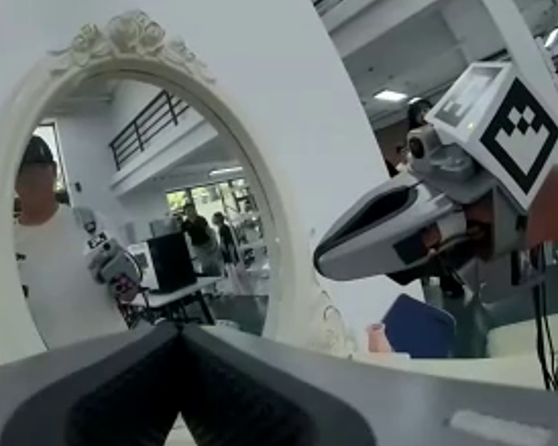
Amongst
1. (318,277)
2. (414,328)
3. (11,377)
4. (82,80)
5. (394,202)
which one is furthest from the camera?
(414,328)

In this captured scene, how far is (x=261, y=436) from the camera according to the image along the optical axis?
0.077 metres

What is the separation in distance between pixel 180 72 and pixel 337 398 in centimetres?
52.4

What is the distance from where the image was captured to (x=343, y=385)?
0.260 feet

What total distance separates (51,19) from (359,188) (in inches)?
34.85

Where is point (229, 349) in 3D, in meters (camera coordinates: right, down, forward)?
(-0.014, 0.040, 0.096)

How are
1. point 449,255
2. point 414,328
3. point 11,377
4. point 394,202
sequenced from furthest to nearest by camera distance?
point 414,328
point 394,202
point 449,255
point 11,377

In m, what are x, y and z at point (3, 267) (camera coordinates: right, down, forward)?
(-0.270, 0.057, 0.229)

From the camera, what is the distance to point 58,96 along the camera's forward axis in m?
0.302

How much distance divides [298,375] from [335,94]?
3.548ft

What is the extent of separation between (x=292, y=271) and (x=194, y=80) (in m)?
0.396

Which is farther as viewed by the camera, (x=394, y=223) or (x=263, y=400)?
(x=394, y=223)

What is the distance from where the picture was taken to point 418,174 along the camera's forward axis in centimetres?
25.4

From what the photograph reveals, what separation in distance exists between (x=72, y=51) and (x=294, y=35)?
80.3 cm

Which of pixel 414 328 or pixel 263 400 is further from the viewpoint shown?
pixel 414 328

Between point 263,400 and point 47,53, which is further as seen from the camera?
point 47,53

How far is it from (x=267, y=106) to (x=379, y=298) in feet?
2.052

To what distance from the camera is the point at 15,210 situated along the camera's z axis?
0.848 feet

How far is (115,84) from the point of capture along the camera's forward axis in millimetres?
403

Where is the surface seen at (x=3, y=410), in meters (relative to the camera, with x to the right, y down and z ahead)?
(-0.054, 0.044, 0.044)

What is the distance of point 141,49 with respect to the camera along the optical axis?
40.2 centimetres

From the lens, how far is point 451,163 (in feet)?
0.713

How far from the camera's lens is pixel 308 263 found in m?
0.625
